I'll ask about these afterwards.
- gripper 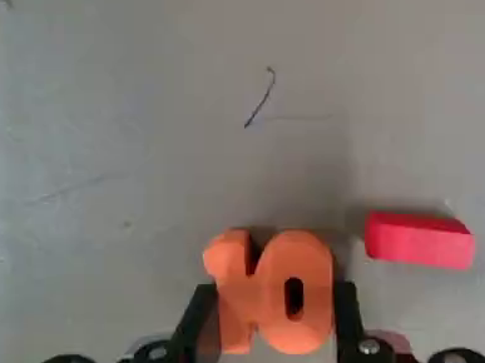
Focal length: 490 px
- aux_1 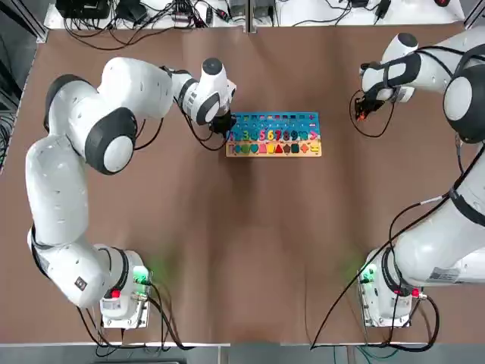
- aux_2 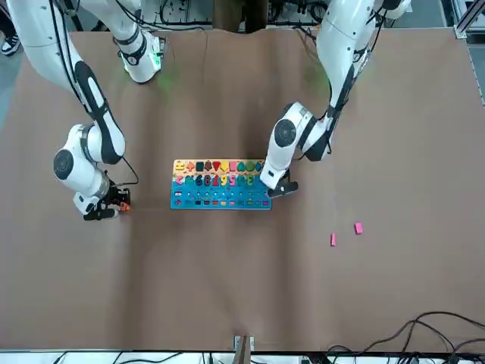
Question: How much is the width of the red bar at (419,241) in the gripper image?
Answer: 14 mm

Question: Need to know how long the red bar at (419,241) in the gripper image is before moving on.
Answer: around 32 mm

